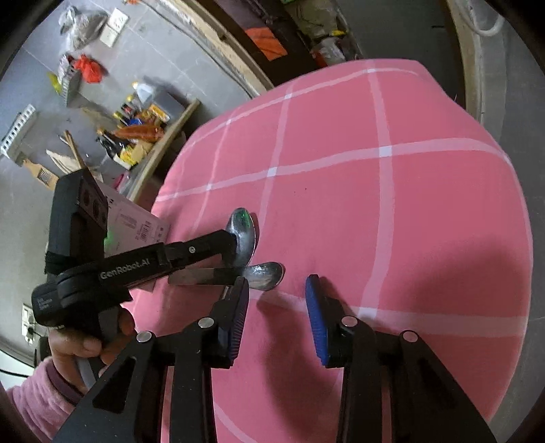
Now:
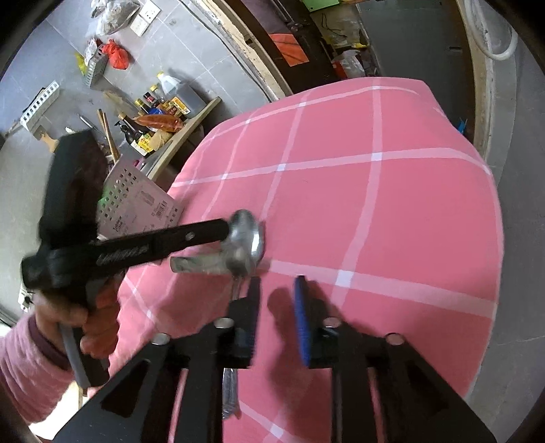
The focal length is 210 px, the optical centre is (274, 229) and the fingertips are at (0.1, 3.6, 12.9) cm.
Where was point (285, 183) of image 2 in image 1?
[278, 191]
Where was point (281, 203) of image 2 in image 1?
[276, 215]
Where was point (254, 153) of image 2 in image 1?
[240, 158]
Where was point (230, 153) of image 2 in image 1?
[213, 159]
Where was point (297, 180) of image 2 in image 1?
[292, 187]
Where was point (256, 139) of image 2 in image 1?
[240, 141]
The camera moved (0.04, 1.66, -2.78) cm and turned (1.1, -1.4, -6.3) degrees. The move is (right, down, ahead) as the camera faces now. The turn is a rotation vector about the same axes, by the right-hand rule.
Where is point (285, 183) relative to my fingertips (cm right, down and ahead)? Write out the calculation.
In image 1: (278, 191)
Lens distortion: small
Without the rotation = (278, 191) rotated by (-1.1, 1.4, 6.3) degrees = (287, 196)
Shift in y = 196 - 183 = 13 px
Pixels from centre = 196 - 229 = -33 px
Depth = (focal length * move down - pixels from centre * move ahead) / shift = (210 * 1.66 - (-33) * (-2.78)) / 13 = (348.6 - 91.74) / 13 = 256.86 / 13 = 19.8 cm
Right of the camera = (x - centre x) * depth / focal length = (285 - 274) * 19.8 / 210 = 1.0 cm
Down from the camera = (y - centre y) * depth / focal length = (183 - 229) * 19.8 / 210 = -4.3 cm
From the fingertips = (right, down, depth) - fingertips = (1.0, -4.3, 19.8) - (0.1, 3.6, 12.9) = (0.9, -7.9, 6.9) cm
Between the fingers? no
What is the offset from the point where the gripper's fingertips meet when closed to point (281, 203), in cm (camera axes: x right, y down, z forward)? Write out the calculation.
In image 1: (276, 215)
Lens distortion: small
Without the rotation = (276, 215) rotated by (-1.1, 1.4, 6.3) degrees = (282, 220)
Shift in y = 220 - 203 = 17 px
Pixels from centre = 220 - 229 = -9 px
Depth = (focal length * move down - pixels from centre * move ahead) / shift = (210 * 1.66 - (-9) * (-2.78)) / 17 = (348.6 - 25.02) / 17 = 323.58 / 17 = 19.0 cm
Right of the camera = (x - centre x) * depth / focal length = (281 - 274) * 19.0 / 210 = 0.6 cm
Down from the camera = (y - centre y) * depth / focal length = (203 - 229) * 19.0 / 210 = -2.4 cm
From the fingertips = (right, down, depth) - fingertips = (0.6, -2.4, 19.0) - (0.1, 3.6, 12.9) = (0.5, -6.0, 6.1) cm
Between the fingers? no
